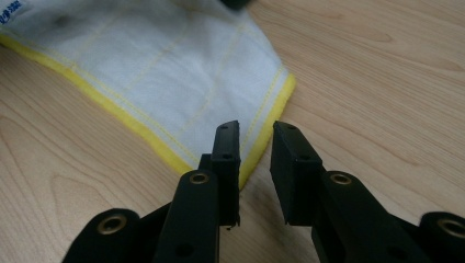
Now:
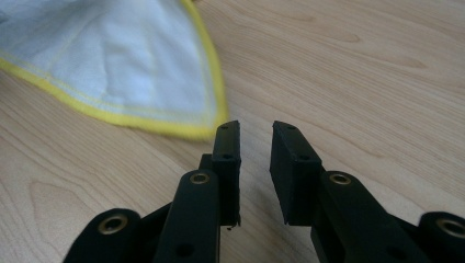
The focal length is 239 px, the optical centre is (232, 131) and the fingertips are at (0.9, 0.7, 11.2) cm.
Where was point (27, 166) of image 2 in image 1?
[49, 159]
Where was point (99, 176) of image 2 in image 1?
[121, 173]
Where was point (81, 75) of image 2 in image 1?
[108, 67]
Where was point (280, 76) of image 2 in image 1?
[308, 75]
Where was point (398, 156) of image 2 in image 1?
[436, 164]
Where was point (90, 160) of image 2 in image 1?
[112, 156]
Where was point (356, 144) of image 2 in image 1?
[390, 150]
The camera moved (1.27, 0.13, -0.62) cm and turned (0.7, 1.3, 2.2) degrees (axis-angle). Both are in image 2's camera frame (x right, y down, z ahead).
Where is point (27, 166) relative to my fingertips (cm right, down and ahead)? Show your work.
Match in image 1: (49, 159)
Lens distortion: small
With the camera's turn undone = (49, 159) rotated by (-0.7, -1.3, -2.2) degrees = (41, 170)
Shift in x = 41 - 27 = 14 px
Pixels from centre = 41 - 232 = -191 px
Depth = (focal length · move right - pixels from centre · move ahead) / shift = (239 · 1.27 - (-191) · (-0.62)) / 14 = (303.53 - 118.42) / 14 = 185.11 / 14 = 13.2 cm
Right of the camera = (x - centre x) · depth / focal length = (27 - 232) · 13.2 / 239 = -11.3 cm
Down from the camera = (y - centre y) · depth / focal length = (166 - 131) · 13.2 / 239 = 1.9 cm
From the fingertips = (right, down, depth) - fingertips = (-11.3, 1.9, 13.2) - (0.9, 0.7, 11.2) = (-12.2, 1.2, 2.0) cm
Between the fingers? no
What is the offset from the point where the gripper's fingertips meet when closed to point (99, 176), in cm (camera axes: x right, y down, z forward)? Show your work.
Match in image 1: (121, 173)
Lens distortion: small
With the camera's turn undone = (121, 173) rotated by (-0.7, -1.3, -2.2) degrees = (116, 181)
Shift in x = 116 - 99 = 17 px
Pixels from centre = 116 - 232 = -116 px
Depth = (focal length · move right - pixels from centre · move ahead) / shift = (239 · 1.27 - (-116) · (-0.62)) / 17 = (303.53 - 71.92) / 17 = 231.61 / 17 = 13.6 cm
Right of the camera = (x - centre x) · depth / focal length = (99 - 232) · 13.6 / 239 = -7.6 cm
Down from the camera = (y - centre y) · depth / focal length = (176 - 131) · 13.6 / 239 = 2.6 cm
From the fingertips = (right, down, depth) - fingertips = (-7.6, 2.6, 13.6) - (0.9, 0.7, 11.2) = (-8.5, 1.9, 2.4) cm
Between the fingers? no
